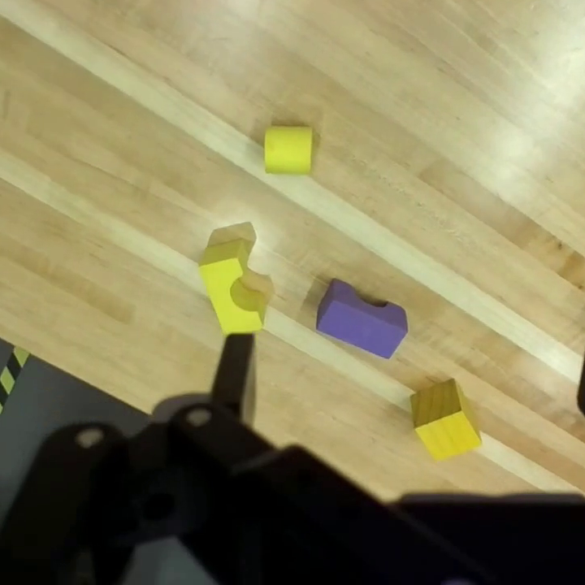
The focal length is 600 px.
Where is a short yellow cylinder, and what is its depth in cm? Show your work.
Location: (288, 150)
Opposite edges: (264, 150), (314, 150)
Apparent size = 314 - 264 = 50 px
Actual size: about 3.8 cm
Distance = focal length * actual size / apparent size = 600 * 3.8 / 50 = 45.6 cm
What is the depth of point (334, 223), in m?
0.52
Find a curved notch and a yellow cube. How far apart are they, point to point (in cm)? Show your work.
Curved notch: at (361, 320), depth: about 53.1 cm
Yellow cube: at (445, 422), depth: about 57.5 cm
Gap in the image plane: about 13.1 cm
Depth gap = 57.5 - 53.1 = 4.4 cm
Total distance = sqrt(gap in the image plane^2 + depth gap^2) = sqrt(13.1^2 + 4.4^2) = 13.8 cm
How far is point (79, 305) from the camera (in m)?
0.58
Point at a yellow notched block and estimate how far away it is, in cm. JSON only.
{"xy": [231, 286], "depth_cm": 52.6}
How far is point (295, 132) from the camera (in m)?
0.46
